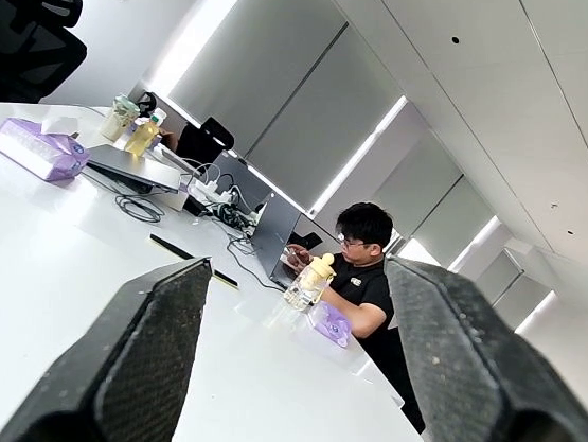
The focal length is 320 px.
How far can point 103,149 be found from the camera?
887mm

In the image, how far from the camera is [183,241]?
2.458 ft

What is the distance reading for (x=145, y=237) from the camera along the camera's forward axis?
617 millimetres

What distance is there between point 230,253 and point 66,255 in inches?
21.14

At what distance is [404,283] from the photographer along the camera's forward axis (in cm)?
8.5

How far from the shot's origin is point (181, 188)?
940mm

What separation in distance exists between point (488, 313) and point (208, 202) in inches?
50.77

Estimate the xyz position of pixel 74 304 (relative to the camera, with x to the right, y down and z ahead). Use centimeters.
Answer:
(-23.5, 9.0, 33.8)

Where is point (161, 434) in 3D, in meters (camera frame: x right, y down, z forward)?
(-0.028, 0.045, 0.065)

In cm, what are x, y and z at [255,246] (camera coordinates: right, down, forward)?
(-13.5, 9.1, 113.1)

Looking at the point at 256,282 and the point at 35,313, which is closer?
the point at 35,313

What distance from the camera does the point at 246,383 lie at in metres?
0.427

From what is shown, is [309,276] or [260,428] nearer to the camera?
[260,428]

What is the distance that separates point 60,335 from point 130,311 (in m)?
0.307

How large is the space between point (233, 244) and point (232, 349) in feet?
1.902

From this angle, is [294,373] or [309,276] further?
[309,276]

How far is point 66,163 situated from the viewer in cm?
56.1

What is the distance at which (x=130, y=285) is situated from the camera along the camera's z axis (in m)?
0.070

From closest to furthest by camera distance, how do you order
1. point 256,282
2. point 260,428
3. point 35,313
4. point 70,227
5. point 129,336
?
point 129,336 → point 35,313 → point 260,428 → point 70,227 → point 256,282

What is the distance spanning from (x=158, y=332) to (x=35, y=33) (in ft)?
5.683

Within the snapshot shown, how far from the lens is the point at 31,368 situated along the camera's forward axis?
0.802 ft

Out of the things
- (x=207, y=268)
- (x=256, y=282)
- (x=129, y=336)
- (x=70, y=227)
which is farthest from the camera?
(x=256, y=282)

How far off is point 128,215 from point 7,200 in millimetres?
245
